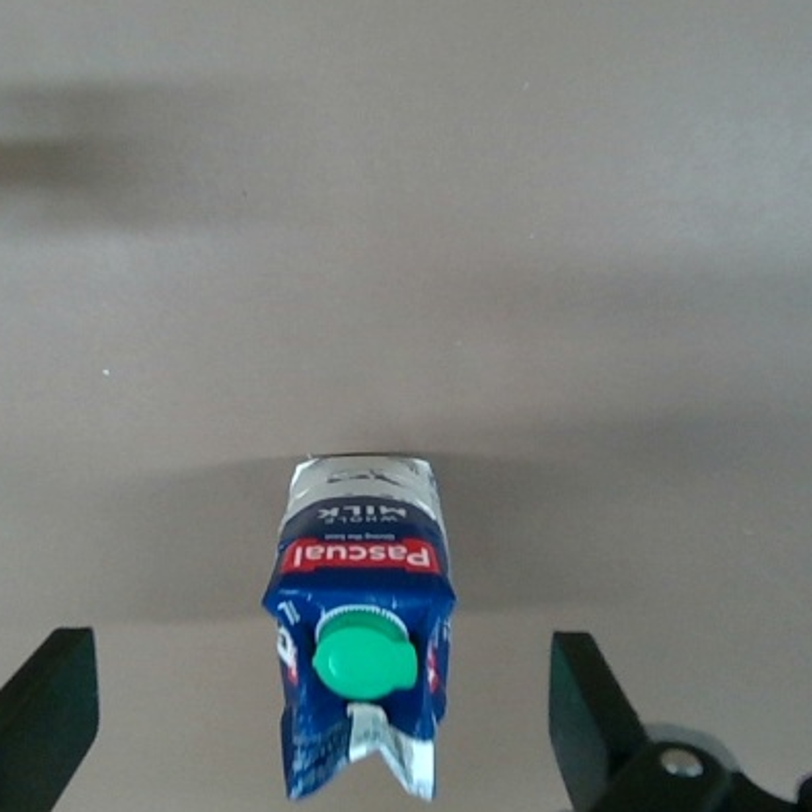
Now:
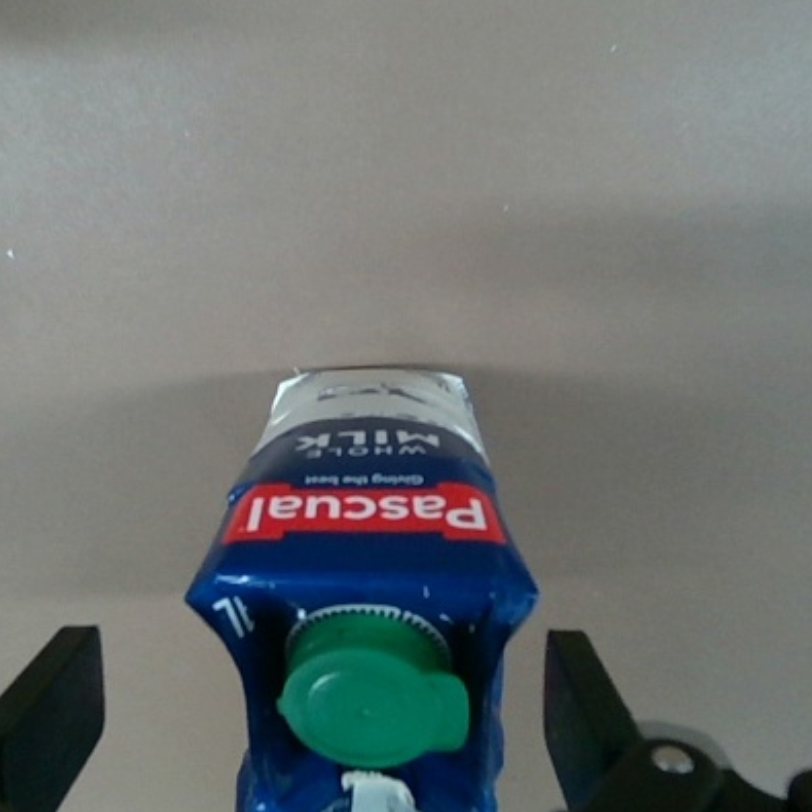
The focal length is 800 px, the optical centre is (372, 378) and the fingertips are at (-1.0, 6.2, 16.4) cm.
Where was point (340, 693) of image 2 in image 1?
[346, 656]
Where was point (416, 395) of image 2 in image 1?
[393, 479]
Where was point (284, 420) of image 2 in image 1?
[305, 496]
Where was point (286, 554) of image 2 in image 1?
[316, 578]
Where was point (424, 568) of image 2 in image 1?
[393, 586]
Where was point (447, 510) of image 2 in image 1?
[407, 555]
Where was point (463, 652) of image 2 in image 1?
[414, 632]
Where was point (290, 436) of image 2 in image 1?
[313, 508]
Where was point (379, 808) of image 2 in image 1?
[368, 722]
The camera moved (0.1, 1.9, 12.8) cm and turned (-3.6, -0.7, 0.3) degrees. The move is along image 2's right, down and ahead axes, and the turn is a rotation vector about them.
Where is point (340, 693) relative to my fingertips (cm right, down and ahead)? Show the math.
Same point in image 1: (346, 656)
Lens distortion: small
With the camera's turn undone = (346, 656) rotated by (3.6, 0.7, -0.3) degrees = (357, 601)
Parallax in y = 601 - 693 = -92 px
Pixels from centre = 601 - 378 = 223 px
Depth = (focal length × move down - pixels from centre × move ahead) / parallax = (800 × 1.9 - 223 × 12.8) / (-92) = (1520 - 2854.4) / (-92) = -1334.4 / (-92) = 14.5 cm
Right of the camera = (x - centre x) × depth / focal length = (340 - 372) × 14.5 / 800 = -0.6 cm
Down from the camera = (y - centre y) × depth / focal length = (693 - 378) × 14.5 / 800 = 5.7 cm
Offset = (right, down, depth) - fingertips = (-0.6, 5.7, 14.5) - (-1.0, 6.2, 16.4) = (0.4, -0.5, -1.9) cm
Is that point where the fingertips would close? yes
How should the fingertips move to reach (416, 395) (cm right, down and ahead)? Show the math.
Same point in image 1: (393, 479)
Lens distortion: small
With the camera's turn undone = (393, 479) rotated by (3.6, 0.7, -0.3) degrees = (403, 428)
Parallax in y = 428 - 395 = 33 px
Pixels from centre = 428 - 378 = 50 px
Depth = (focal length × move down - pixels from centre × move ahead) / parallax = (800 × 1.9 - 50 × 12.8) / 33 = (1520 - 640) / 33 = 880 / 33 = 26.7 cm
Right of the camera = (x - centre x) × depth / focal length = (416 - 372) × 26.7 / 800 = 1.5 cm
Down from the camera = (y - centre y) × depth / focal length = (395 - 378) × 26.7 / 800 = 0.6 cm
Offset = (right, down, depth) - fingertips = (1.5, 0.6, 26.7) - (-1.0, 6.2, 16.4) = (2.5, -5.6, 10.3) cm
Is that point where the fingertips would close? no
